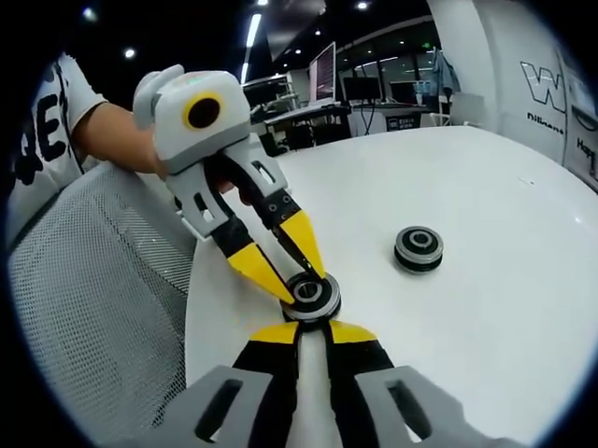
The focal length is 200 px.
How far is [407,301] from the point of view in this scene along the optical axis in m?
0.122

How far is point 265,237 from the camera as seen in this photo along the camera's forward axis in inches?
8.80

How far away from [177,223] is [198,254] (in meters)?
0.073

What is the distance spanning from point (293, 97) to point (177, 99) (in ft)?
13.780

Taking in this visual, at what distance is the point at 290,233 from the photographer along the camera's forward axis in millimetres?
131

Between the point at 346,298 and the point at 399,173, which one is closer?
the point at 346,298

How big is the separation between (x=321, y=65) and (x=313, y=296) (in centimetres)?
83.0

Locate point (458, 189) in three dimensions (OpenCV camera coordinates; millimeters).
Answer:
(220, -59, 222)

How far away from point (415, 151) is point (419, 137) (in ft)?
0.546

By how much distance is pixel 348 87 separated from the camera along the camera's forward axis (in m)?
1.988

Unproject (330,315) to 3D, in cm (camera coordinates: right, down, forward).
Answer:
(1.5, 5.4, 11.7)

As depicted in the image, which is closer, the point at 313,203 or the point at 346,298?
the point at 346,298

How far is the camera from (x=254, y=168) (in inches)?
5.41

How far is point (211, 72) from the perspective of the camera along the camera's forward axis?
8.1cm

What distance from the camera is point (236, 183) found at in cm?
15.1

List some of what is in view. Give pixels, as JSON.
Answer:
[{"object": "rubber ring", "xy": [332, 299]}]

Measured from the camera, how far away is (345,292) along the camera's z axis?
0.467ft

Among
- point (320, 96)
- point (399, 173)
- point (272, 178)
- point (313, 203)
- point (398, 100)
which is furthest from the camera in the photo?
point (398, 100)
